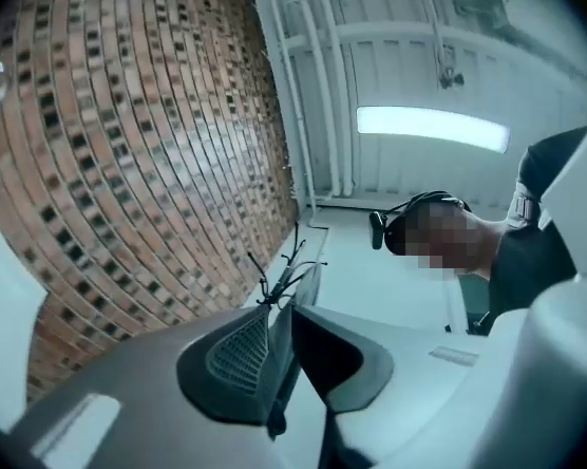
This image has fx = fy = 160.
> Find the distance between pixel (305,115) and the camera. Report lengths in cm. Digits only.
146.3
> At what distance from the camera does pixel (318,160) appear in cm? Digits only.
174.2
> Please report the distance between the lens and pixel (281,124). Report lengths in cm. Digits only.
117.3
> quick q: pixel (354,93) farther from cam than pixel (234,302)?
Yes
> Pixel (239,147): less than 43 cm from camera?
No
